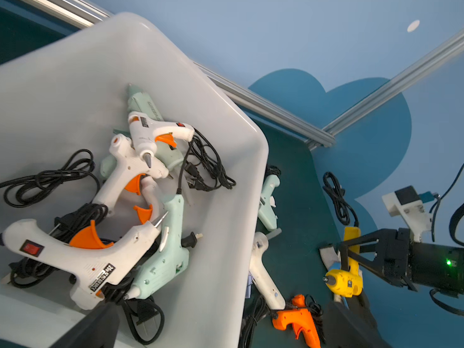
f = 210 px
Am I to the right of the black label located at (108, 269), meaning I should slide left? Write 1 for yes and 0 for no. 1
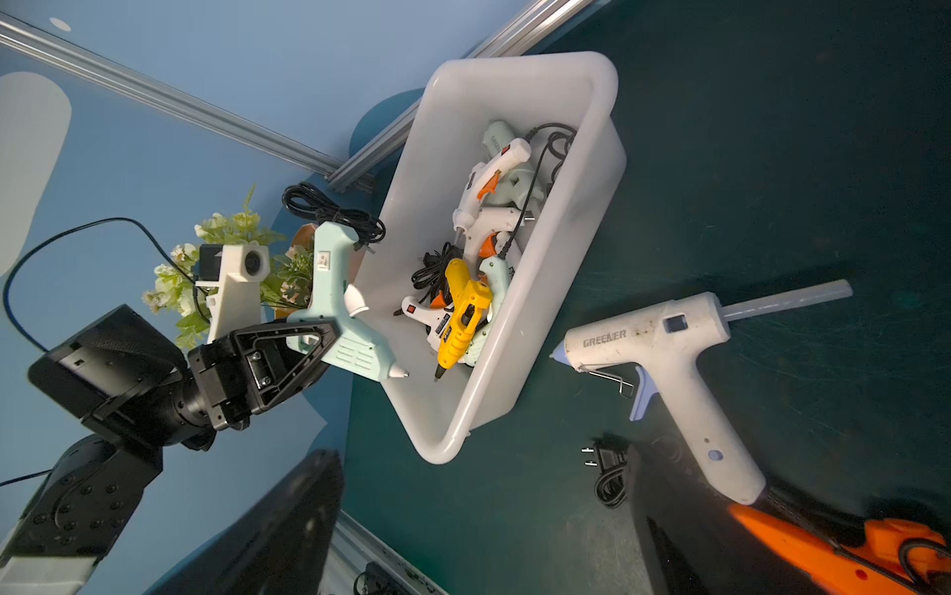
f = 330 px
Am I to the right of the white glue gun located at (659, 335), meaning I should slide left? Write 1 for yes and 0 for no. 0
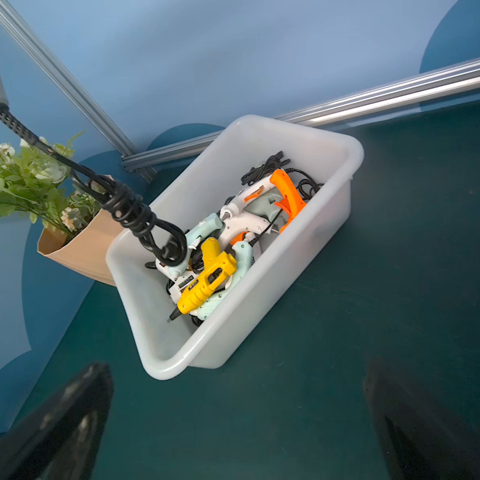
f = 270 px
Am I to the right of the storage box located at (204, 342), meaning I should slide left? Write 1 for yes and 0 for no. 1
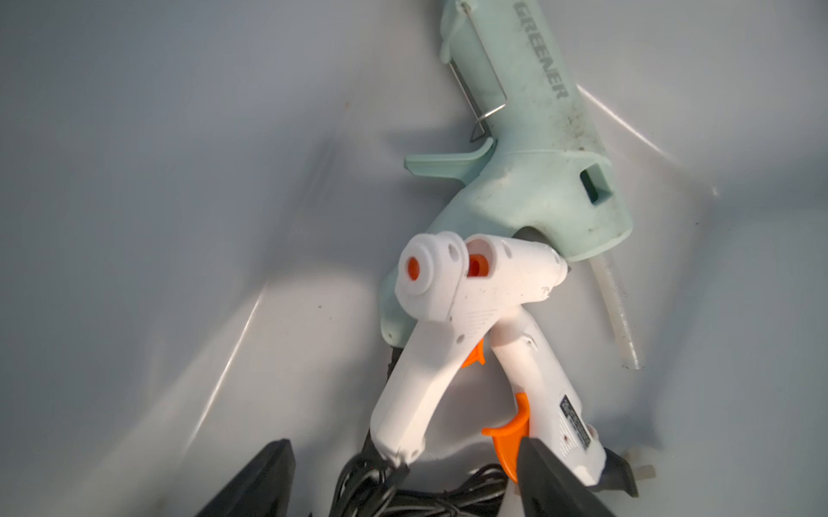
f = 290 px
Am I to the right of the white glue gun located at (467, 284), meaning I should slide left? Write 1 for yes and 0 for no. 0
